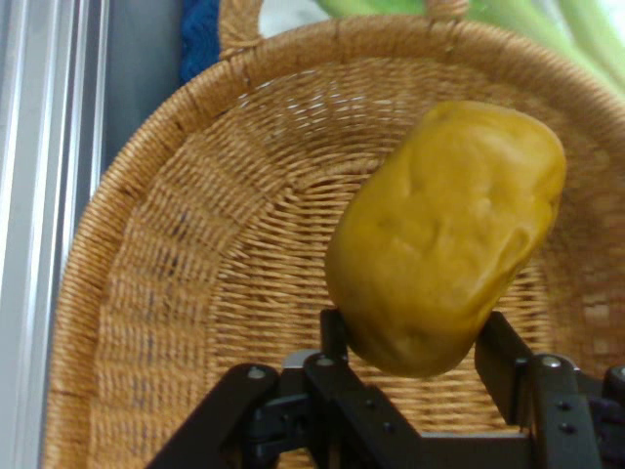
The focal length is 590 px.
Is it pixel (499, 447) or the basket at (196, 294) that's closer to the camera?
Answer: pixel (499, 447)
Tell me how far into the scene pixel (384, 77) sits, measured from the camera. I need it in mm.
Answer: approx. 299 mm
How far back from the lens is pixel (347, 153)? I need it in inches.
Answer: approx. 13.1 in
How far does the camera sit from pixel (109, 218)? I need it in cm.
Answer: approx. 28.7 cm
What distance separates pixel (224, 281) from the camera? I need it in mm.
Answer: approx. 331 mm
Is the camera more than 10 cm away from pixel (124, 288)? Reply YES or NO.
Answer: YES
